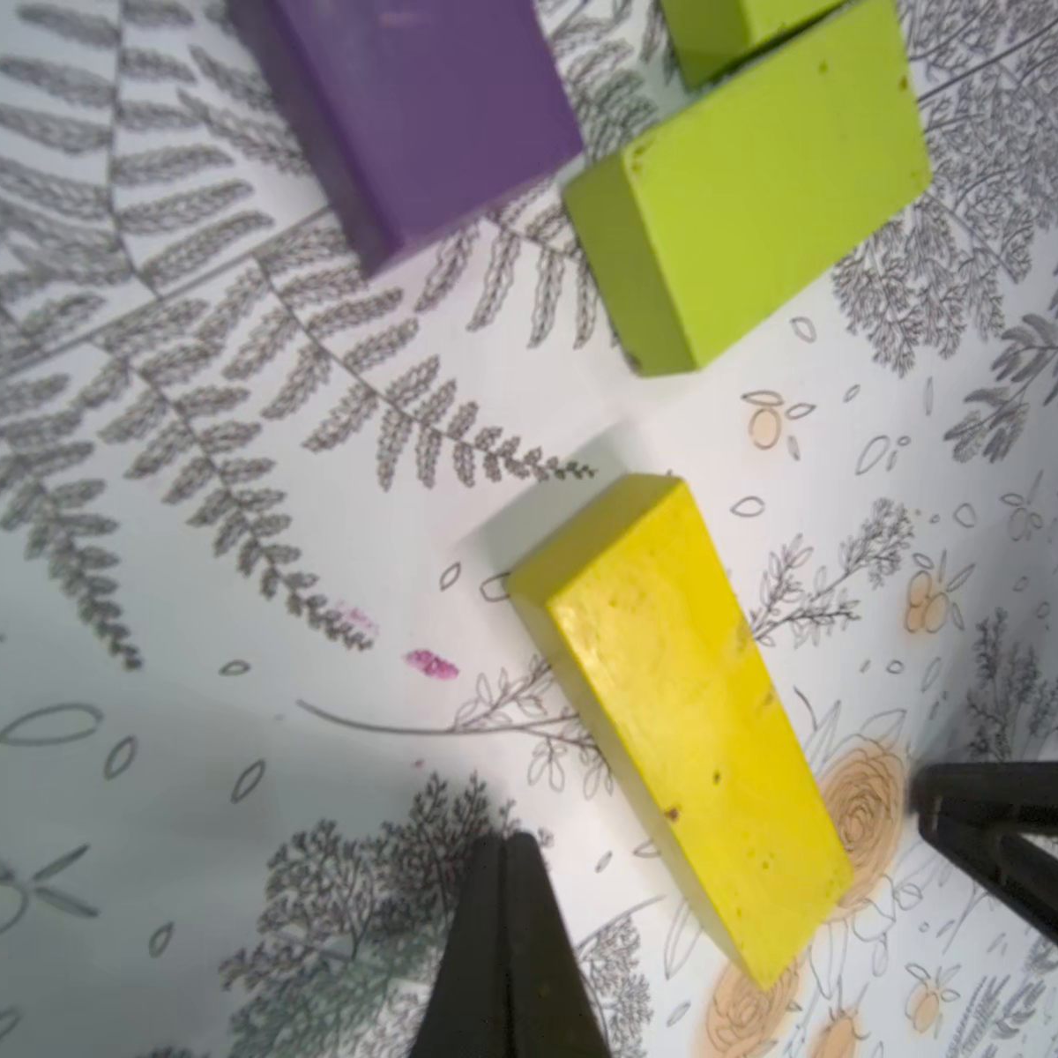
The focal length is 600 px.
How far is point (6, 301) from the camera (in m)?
0.063
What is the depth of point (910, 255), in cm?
12.3
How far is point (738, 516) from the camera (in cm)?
11.1
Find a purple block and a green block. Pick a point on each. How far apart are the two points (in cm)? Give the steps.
Purple block: pixel (420, 90), depth: about 6.4 cm
Green block: pixel (743, 196), depth: about 8.4 cm
Gap across the image: about 4.3 cm
Depth gap = 8.4 - 6.4 = 2.0 cm
Straight-line distance = sqrt(gap across the image^2 + depth gap^2) = sqrt(4.3^2 + 2.0^2) = 4.7 cm
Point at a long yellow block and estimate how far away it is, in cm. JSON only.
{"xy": [625, 604], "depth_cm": 8.3}
